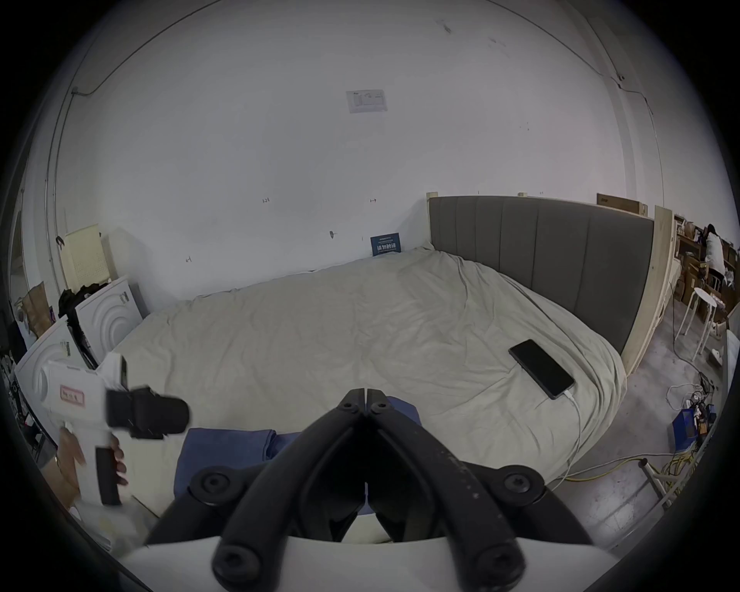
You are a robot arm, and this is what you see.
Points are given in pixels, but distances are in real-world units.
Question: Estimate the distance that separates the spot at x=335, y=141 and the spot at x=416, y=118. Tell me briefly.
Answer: Roughly 52.3 cm in a straight line.

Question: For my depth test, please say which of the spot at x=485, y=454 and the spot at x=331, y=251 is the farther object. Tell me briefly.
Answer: The spot at x=331, y=251, I'd say.

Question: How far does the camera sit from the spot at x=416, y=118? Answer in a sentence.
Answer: The spot at x=416, y=118 sits about 102.7 cm away.

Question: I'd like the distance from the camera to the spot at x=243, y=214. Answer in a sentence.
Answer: It's about 107.9 cm away.

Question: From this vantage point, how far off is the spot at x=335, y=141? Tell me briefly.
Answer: About 102.2 cm.

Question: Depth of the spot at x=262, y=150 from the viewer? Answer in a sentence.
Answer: The depth is 96.1 cm.

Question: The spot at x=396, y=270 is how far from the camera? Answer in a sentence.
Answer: It's about 94.7 cm away.

